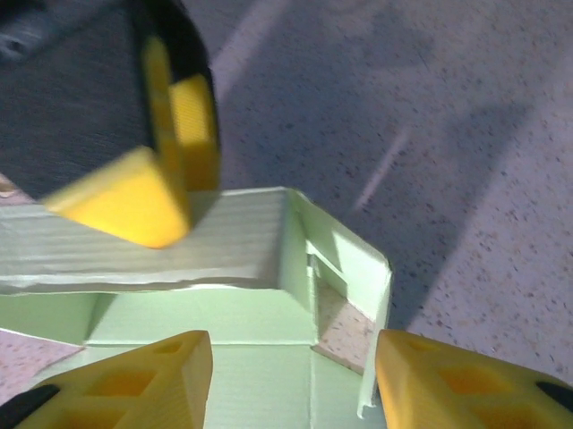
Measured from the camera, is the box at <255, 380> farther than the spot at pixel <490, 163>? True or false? false
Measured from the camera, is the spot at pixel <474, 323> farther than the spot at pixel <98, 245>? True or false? true
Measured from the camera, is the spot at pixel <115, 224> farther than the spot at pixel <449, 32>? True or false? false
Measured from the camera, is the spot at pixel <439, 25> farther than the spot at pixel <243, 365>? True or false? true
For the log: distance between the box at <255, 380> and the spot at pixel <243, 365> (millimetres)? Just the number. 10
